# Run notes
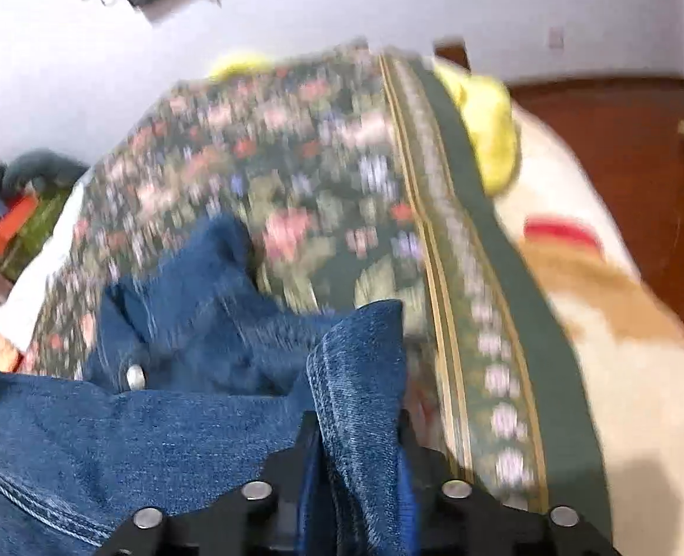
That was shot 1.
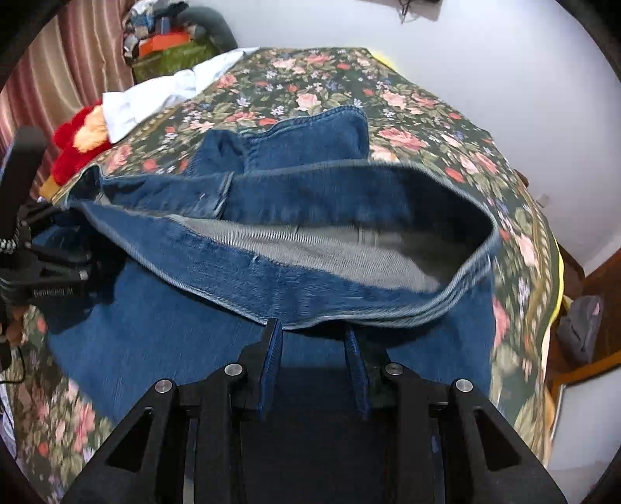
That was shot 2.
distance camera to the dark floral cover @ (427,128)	32 centimetres
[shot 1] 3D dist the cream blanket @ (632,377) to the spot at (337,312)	16 centimetres
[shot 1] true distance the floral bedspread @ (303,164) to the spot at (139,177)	43 centimetres
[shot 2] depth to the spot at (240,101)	36 centimetres
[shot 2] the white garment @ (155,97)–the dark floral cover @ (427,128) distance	58 centimetres
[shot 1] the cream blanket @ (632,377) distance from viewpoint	13 centimetres
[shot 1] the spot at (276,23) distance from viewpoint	109 centimetres
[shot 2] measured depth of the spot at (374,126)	28 centimetres
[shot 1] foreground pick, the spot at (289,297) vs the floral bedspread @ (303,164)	the spot at (289,297)
